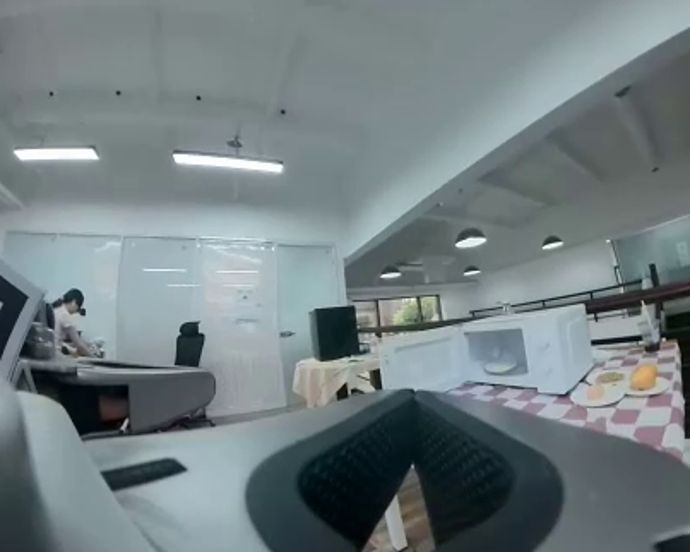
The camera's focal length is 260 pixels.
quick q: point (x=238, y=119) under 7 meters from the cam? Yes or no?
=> Yes
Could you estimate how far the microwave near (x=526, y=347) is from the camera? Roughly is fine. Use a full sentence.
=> The distance from the camera to the microwave near (x=526, y=347) is 0.7 meters.
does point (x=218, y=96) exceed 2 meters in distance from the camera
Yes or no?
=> Yes
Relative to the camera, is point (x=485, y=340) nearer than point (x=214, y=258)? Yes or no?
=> Yes
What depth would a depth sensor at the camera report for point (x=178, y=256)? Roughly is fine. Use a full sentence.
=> Point (x=178, y=256) lies at roughly 3.5 meters from the camera.
